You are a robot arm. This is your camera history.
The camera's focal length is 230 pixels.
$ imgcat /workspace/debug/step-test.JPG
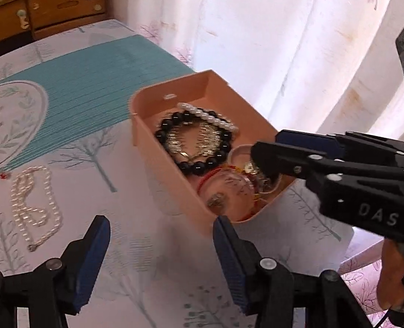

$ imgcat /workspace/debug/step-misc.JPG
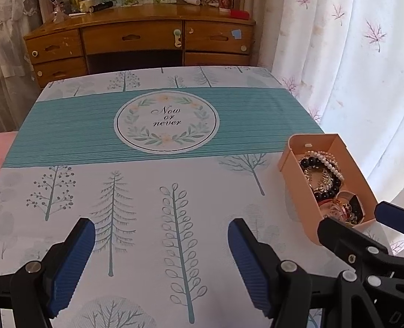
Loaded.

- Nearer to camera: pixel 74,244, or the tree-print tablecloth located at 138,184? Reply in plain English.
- Pixel 74,244 is nearer.
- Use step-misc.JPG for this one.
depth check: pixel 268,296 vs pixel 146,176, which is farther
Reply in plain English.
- It would be pixel 146,176.
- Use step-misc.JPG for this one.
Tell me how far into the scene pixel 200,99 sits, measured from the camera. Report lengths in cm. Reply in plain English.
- It's 48.7 cm away.
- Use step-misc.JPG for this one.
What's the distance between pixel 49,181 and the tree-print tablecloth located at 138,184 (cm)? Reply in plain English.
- It comes to 14.9 cm.
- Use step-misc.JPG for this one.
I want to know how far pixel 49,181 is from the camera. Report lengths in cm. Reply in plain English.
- The camera is 30.0 cm from pixel 49,181.
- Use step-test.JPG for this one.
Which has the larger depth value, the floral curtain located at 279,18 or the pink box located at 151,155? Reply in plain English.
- The floral curtain is the farther one.
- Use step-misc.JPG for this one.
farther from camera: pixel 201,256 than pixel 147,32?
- no
